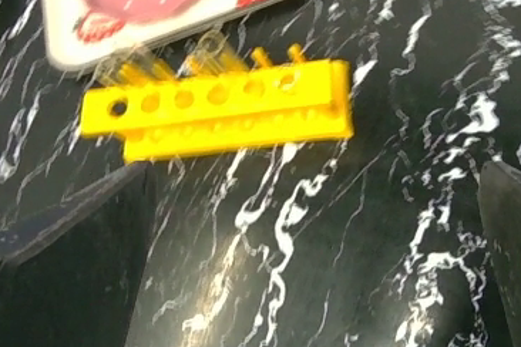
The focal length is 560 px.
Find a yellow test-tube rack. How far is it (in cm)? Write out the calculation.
Position in the image: (229, 107)
Edges: (81, 113), (350, 82)
Size in the image = √((350 − 81)² + (113 − 82)²) = 271 px
True size ≈ 25.1 cm
Depth = focal length × true size / size in the image = 560 × 25.1 / 271 = 51.9 cm
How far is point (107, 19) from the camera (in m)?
0.647
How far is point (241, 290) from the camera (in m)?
0.507
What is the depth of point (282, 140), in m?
0.545
